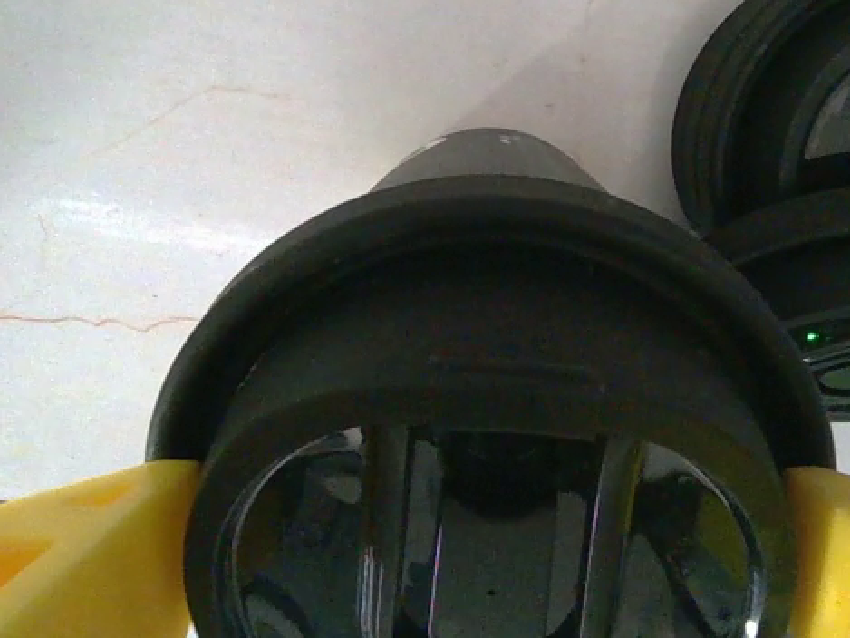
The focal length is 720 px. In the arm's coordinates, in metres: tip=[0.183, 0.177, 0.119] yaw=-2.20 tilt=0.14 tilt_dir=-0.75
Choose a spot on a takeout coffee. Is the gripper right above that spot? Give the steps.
Takeout coffee: at (486, 334)
Where the gripper would land: (492, 497)
Gap right in the picture ≈ -0.001 m
Gap up in the picture ≈ 0.032 m
Picture right, in the arm's axes = (cos(yaw), sin(yaw)) = (cos(-2.20), sin(-2.20)) = (-0.589, -0.808)
Picture up, in the arm's axes = (-sin(yaw), cos(yaw)) = (0.808, -0.589)
Move = gap right * picture right + gap up * picture up = -0.001 * (-0.589, -0.808) + 0.032 * (0.808, -0.589) = (0.026, -0.018) m
Target = tip + move = (0.183, 0.177) + (0.026, -0.018) = (0.209, 0.159) m
Distance to move = sqrt(0.026^2 + (-0.018)^2) = 0.032 m
Lined up (within 0.02 m)? 0.032 >= 0.02, so no
